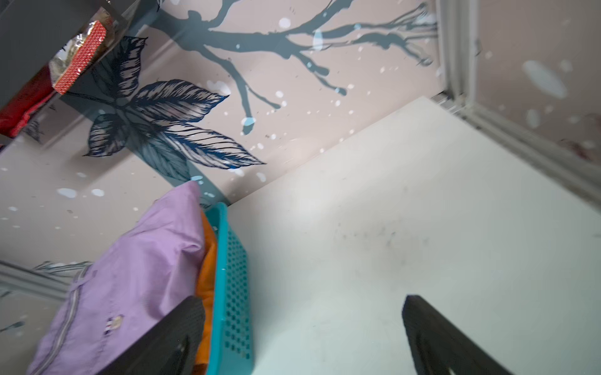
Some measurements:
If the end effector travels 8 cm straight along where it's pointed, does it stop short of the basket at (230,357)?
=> no
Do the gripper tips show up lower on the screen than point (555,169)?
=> Yes.
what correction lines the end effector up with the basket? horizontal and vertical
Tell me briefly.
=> Shift it 8.0 cm to the left and 17.7 cm down.
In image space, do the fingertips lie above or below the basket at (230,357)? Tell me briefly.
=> In the photo, the fingertips are above the basket at (230,357).
